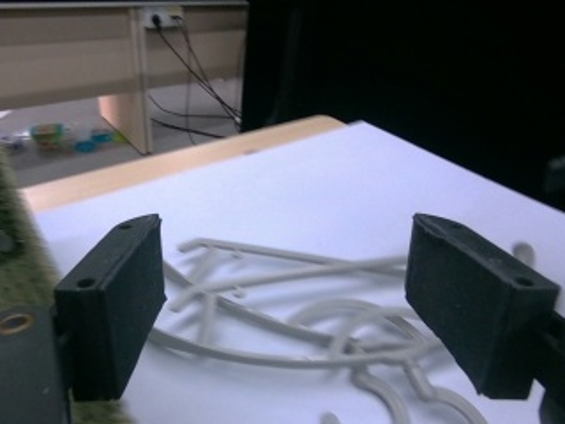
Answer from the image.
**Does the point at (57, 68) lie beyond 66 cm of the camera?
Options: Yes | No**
Yes

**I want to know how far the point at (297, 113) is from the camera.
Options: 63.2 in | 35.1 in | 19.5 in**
63.2 in

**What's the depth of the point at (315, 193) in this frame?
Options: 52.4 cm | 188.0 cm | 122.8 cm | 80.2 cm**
52.4 cm

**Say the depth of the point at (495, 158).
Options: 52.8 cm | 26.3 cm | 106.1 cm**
106.1 cm

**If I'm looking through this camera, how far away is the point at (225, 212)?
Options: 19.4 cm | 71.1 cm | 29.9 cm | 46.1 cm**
46.1 cm

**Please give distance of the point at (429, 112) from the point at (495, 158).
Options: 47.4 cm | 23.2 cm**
23.2 cm

